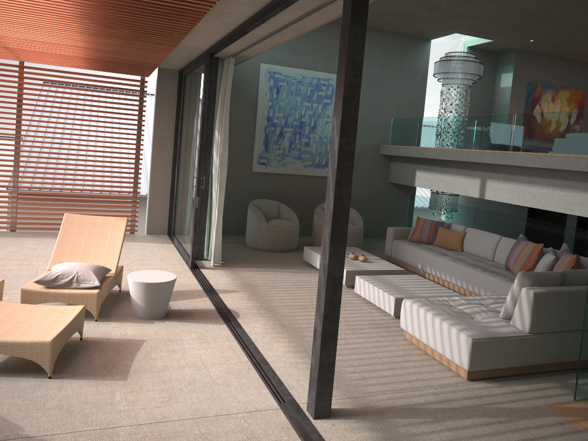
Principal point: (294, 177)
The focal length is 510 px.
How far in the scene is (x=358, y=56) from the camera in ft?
10.5

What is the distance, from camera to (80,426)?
306cm

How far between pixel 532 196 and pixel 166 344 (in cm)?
545

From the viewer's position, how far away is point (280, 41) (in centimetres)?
580

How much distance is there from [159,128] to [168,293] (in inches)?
184

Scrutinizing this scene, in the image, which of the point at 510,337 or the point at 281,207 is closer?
the point at 510,337

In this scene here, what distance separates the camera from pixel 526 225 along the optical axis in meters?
7.92

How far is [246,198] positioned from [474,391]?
635cm

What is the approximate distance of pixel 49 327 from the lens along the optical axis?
151 inches

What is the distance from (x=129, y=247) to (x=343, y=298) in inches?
146

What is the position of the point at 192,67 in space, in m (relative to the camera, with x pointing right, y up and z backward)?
(-1.56, 1.69, -7.75)

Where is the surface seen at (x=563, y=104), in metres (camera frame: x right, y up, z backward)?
(6.17, 1.69, -11.65)

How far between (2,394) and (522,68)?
11159 millimetres

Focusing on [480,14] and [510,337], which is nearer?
[510,337]

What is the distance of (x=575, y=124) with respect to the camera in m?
6.54

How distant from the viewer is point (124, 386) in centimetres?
359

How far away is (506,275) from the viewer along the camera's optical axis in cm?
639

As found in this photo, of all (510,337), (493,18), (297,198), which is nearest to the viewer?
(510,337)

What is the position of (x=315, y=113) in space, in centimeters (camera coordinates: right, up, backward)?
(43, 127, -1003)

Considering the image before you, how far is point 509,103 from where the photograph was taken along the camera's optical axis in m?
11.1

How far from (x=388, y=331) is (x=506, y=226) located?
13.6 ft

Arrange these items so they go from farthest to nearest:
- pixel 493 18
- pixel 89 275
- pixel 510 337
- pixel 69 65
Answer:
pixel 493 18, pixel 69 65, pixel 89 275, pixel 510 337

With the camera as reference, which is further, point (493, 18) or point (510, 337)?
point (493, 18)
